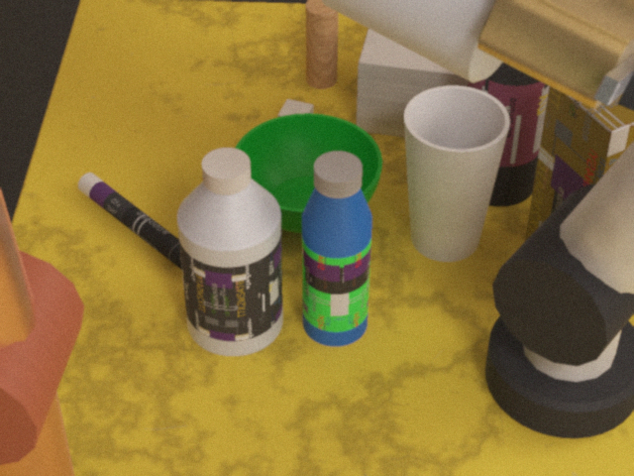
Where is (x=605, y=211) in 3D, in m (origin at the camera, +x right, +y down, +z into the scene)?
(0.161, -0.015, 0.732)

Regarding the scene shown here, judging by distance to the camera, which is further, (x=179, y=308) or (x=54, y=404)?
(x=179, y=308)

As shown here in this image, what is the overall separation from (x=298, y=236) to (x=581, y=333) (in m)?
0.270

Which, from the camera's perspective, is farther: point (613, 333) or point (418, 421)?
point (418, 421)

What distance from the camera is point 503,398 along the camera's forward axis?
2.784 ft

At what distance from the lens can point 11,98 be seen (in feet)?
7.541

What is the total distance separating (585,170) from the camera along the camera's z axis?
85.9 centimetres

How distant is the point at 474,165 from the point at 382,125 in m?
0.185

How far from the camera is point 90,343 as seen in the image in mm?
902

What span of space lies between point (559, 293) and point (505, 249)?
20.3 centimetres

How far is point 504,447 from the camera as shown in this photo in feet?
2.754

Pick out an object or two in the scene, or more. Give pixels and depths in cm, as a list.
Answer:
- marker [132, 217]: 97.1 cm

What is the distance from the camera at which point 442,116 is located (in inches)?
36.88

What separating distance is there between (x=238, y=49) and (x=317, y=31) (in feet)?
0.352

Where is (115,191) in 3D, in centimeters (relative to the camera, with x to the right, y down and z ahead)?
(-15.2, -3.5, 99.1)

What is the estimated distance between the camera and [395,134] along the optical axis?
1.061 metres

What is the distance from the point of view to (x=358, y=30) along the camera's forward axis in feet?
3.837

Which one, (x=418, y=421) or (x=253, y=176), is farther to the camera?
(x=253, y=176)
